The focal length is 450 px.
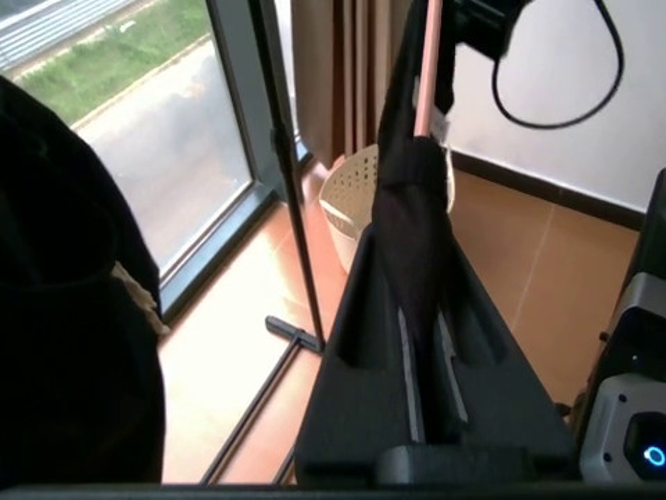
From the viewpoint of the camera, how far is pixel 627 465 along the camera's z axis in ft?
1.245

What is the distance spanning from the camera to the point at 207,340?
1.416 meters

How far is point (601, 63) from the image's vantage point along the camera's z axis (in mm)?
1206

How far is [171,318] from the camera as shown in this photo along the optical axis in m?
1.442

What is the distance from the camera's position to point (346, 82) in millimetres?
1374

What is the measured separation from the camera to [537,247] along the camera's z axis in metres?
1.523

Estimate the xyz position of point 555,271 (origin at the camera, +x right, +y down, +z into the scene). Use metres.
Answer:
(0.755, 0.072, 1.468)

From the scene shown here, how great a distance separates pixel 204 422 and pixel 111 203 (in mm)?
959

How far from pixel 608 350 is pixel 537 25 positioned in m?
1.082

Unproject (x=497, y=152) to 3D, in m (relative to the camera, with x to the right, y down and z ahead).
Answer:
(0.592, -0.353, 1.579)

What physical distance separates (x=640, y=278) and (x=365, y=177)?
99.3 cm

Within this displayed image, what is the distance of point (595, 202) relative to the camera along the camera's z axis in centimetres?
155.2

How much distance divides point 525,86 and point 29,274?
137.6 centimetres

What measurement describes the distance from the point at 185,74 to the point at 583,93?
1.117m

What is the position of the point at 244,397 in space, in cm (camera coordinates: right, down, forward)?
(-24.6, 41.8, 130.5)

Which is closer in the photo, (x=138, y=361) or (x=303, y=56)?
(x=138, y=361)

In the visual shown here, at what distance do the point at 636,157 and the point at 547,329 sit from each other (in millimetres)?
635

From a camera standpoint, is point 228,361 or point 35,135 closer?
point 35,135

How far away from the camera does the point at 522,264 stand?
1489mm

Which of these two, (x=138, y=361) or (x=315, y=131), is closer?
(x=138, y=361)

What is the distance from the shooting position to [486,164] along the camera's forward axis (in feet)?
5.370
